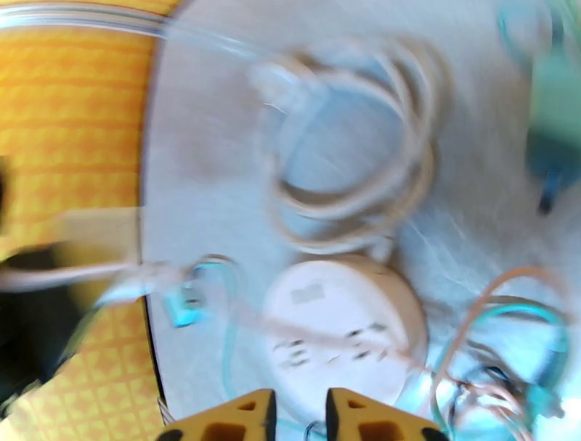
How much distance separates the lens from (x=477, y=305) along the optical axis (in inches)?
5.19

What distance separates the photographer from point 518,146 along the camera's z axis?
4.39 inches

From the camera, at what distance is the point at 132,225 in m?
0.162

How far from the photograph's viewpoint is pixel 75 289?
0.114m

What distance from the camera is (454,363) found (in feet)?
0.459

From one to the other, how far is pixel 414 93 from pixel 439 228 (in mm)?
75

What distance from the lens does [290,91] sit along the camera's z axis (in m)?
0.207

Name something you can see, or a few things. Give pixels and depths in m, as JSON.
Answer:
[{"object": "socket", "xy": [345, 330], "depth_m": 0.154}, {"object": "plug", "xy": [181, 304], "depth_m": 0.293}]

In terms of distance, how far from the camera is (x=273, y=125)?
221 mm

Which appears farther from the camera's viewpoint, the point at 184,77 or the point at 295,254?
the point at 184,77

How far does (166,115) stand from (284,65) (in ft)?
0.751

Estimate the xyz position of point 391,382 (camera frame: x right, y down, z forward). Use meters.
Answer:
(0.046, 0.073, 0.136)

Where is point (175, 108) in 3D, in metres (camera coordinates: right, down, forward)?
(-0.160, -0.165, 0.341)

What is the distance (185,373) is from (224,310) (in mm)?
174

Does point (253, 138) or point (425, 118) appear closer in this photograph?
point (425, 118)

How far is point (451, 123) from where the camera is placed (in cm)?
13.4

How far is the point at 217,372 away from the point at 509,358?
0.946 feet

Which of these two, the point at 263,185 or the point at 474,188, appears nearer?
the point at 474,188
